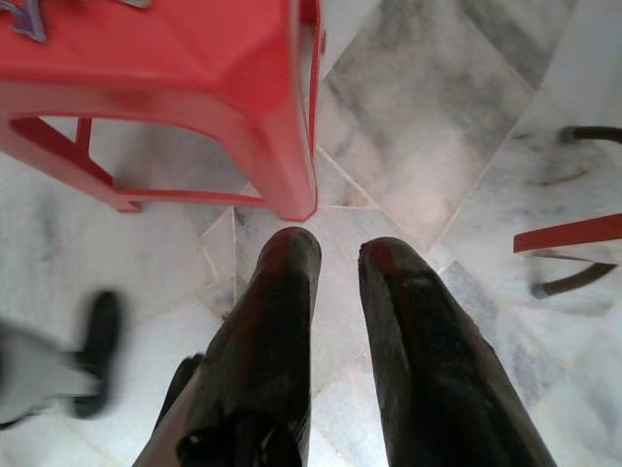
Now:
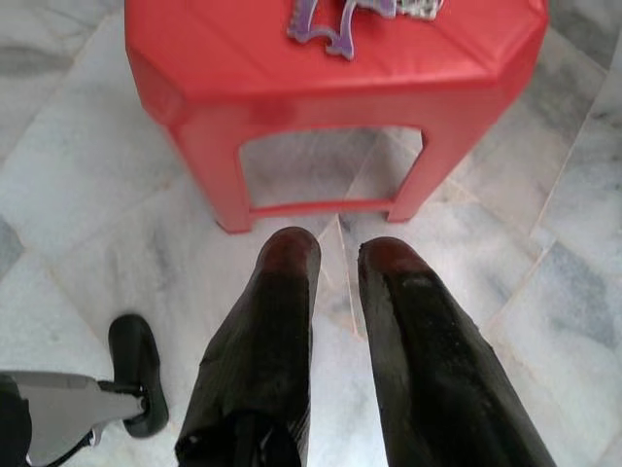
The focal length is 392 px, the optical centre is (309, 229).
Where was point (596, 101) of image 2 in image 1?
[519, 121]
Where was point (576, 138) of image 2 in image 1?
[493, 157]
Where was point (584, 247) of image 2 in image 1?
[482, 269]
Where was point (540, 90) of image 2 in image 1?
[464, 102]
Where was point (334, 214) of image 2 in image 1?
[229, 206]
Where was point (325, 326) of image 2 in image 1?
[205, 318]
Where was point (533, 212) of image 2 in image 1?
[435, 227]
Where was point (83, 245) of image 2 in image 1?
out of view
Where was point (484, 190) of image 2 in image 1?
[388, 198]
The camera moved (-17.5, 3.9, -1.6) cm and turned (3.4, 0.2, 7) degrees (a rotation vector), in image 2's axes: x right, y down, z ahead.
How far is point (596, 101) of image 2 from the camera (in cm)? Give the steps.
In image 1: (519, 121)
Lens distortion: small
Corrected for the turn = (519, 121) rotated by (-3.4, -0.2, -7) degrees = (501, 122)
Shift in x = 501 - 596 = -95 px
Pixels from centre = 501 - 309 = 192 px
Depth = (focal length * move right - pixels from centre * move ahead) / shift = (392 * (-17.5) - 192 * (-1.6)) / (-95) = (-6860 - (-307.2)) / (-95) = -6552.8 / (-95) = 69.0 cm
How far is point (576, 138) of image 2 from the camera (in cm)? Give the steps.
In image 1: (493, 157)
Lens distortion: small
Corrected for the turn = (493, 157) rotated by (-3.4, -0.2, -7) degrees = (481, 159)
Shift in x = 481 - 576 = -95 px
Pixels from centre = 481 - 309 = 172 px
Depth = (focal length * move right - pixels from centre * move ahead) / shift = (392 * (-17.5) - 172 * (-1.6)) / (-95) = (-6860 - (-275.2)) / (-95) = -6584.8 / (-95) = 69.3 cm
